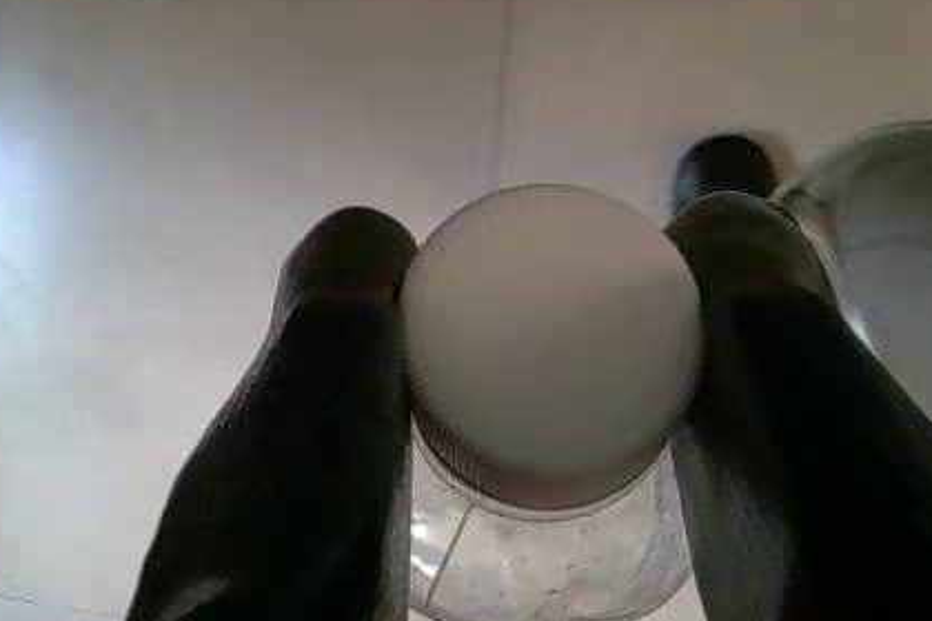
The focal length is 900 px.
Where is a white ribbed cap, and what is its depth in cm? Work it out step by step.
Location: (549, 302)
Endpoints: (543, 188), (562, 507)
Size in pixels = sqrt((562 - 543)^2 + (507 - 188)^2) = 320 px
Physical size: about 3.0 cm
Distance from the camera = focal length * physical size / size in pixels = 900 * 3.0 / 320 = 8.4 cm
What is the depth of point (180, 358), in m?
0.700
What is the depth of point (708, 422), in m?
0.077
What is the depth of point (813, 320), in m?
0.073
